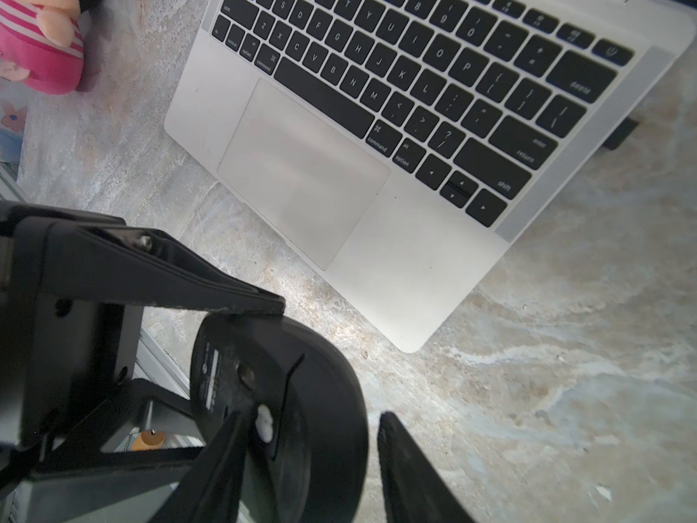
Which is closer to the camera if you compare the plush doll at (38, 50) and the black mouse at (314, 385)?
=> black mouse
The tiny dark stub at (619, 134) — depth in centimetres? Digits only.
=> 18
Compute the norm of the vector from the surface at (347, 296) to the tiny dark stub at (619, 134). (in centimetres) Digits only.
=> 18
What distance is the surface at (108, 327) from the camera at in centimetres? Digits only.
=> 13
